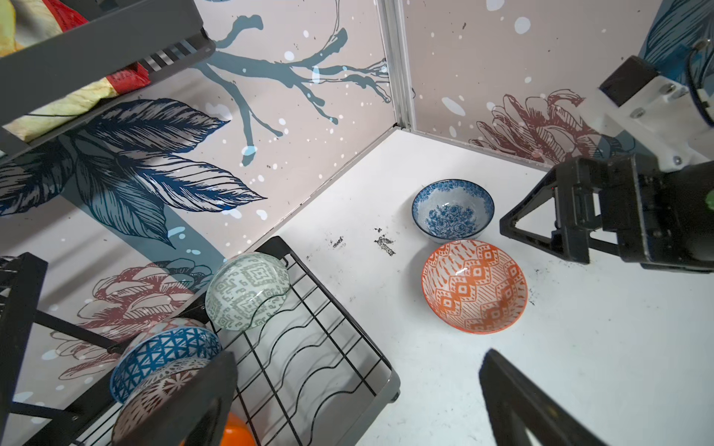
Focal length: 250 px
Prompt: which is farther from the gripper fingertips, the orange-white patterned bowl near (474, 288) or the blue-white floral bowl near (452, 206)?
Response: the blue-white floral bowl

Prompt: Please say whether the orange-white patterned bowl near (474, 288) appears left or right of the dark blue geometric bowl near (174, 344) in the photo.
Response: right

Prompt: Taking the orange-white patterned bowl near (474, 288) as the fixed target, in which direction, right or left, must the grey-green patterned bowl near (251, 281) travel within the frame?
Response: right

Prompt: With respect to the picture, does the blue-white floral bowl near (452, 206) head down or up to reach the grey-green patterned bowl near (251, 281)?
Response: down

